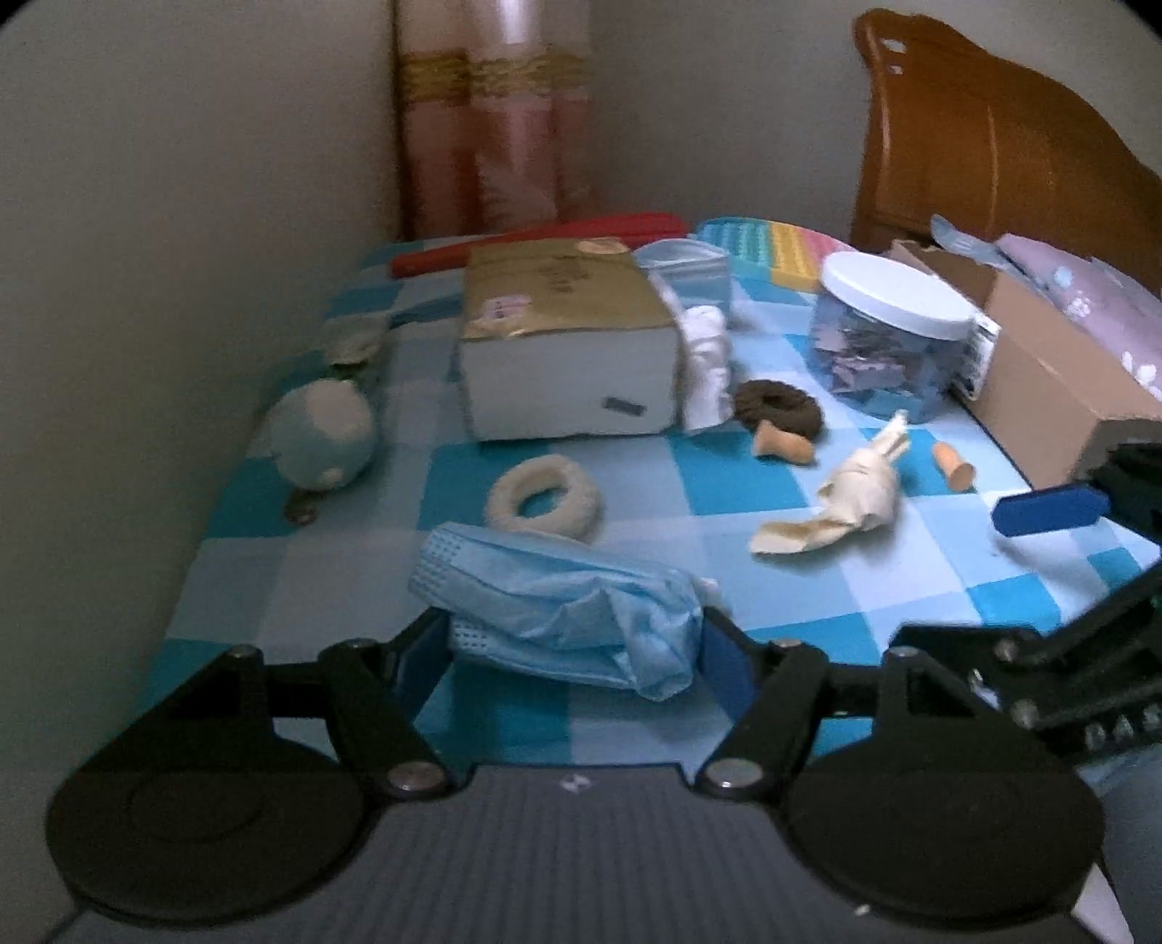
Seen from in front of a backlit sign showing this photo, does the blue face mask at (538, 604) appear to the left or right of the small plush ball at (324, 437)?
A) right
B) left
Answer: A)
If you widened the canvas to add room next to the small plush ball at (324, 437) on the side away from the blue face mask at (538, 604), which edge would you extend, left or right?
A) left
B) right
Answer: A)
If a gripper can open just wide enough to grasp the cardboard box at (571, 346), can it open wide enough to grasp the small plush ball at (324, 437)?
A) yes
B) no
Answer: A)
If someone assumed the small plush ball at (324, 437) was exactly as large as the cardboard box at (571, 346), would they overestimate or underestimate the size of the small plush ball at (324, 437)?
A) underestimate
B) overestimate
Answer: B)
